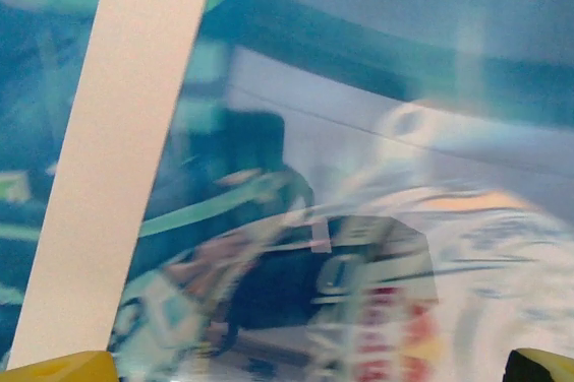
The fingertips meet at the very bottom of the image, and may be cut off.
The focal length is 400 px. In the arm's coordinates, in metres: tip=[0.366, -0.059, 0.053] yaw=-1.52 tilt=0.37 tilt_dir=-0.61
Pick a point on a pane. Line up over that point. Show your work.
Pane: at (38, 18)
Going straight down, the gripper lands at: (283, 312)
Gap right in the image ~ -0.062 m
Gap up in the image ~ 0.085 m
Image right, in the arm's axes = (cos(yaw), sin(yaw)) = (cos(-1.52), sin(-1.52)) = (0.051, -0.999)
Image up, in the arm's axes = (-sin(yaw), cos(yaw)) = (0.999, 0.051)
Move = gap right * image right + gap up * image up = -0.062 * (0.051, -0.999) + 0.085 * (0.999, 0.051) = (0.082, 0.066) m
Goal = tip + move = (0.366, -0.059) + (0.082, 0.066) = (0.448, 0.007) m
Distance to move = sqrt(0.082**2 + 0.066**2) = 0.105 m
Already lined up (within 0.02 m)? 0.105 >= 0.02, so no
